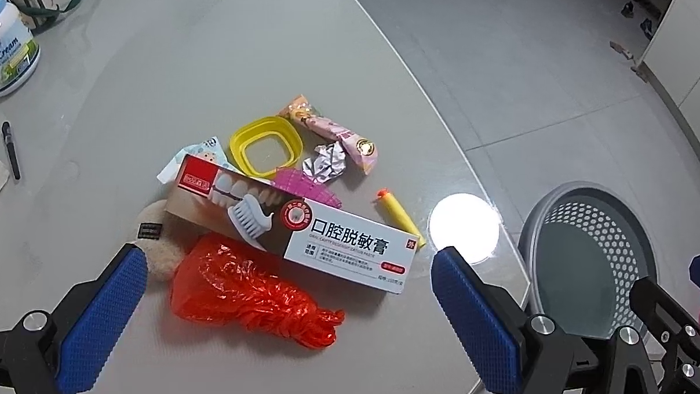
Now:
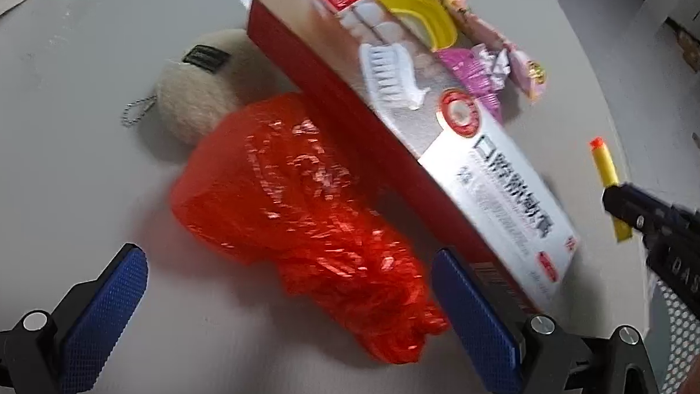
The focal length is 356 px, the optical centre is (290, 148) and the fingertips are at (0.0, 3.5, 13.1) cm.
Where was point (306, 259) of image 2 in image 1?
[248, 311]
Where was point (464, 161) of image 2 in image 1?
[307, 242]
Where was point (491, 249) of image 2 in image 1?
[342, 278]
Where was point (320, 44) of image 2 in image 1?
[206, 221]
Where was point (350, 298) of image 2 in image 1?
[276, 322]
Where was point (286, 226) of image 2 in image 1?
[231, 299]
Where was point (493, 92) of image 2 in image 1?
[335, 175]
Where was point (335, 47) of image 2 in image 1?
[214, 219]
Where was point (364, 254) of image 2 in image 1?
[274, 299]
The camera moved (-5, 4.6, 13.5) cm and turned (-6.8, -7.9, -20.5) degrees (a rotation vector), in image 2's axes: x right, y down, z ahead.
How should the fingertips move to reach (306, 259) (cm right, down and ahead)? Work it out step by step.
Same point in image 1: (248, 311)
Lens distortion: too large to triangulate
Estimated depth ≈ 13.7 cm
Right of the camera = (x − centre x) × depth ÷ focal length = (306 − 290) × 13.7 ÷ 356 = 0.6 cm
Down from the camera = (y − centre y) × depth ÷ focal length = (259 − 148) × 13.7 ÷ 356 = 4.3 cm
Offset = (right, down, depth) − fingertips = (0.6, 4.3, 13.7) − (0.0, 3.5, 13.1) = (0.6, 0.8, 0.6) cm
Would the fingertips close on that exact spot? maybe
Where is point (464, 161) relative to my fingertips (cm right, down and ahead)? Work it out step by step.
Same point in image 1: (307, 242)
Lens distortion: too large to triangulate
Estimated depth ≈ 14.3 cm
Right of the camera ≈ 7.6 cm
Down from the camera ≈ 0.6 cm
Offset = (right, down, depth) − fingertips = (7.6, 0.6, 14.3) − (0.0, 3.5, 13.1) = (7.6, -2.9, 1.2) cm
Would the fingertips close on that exact spot? no
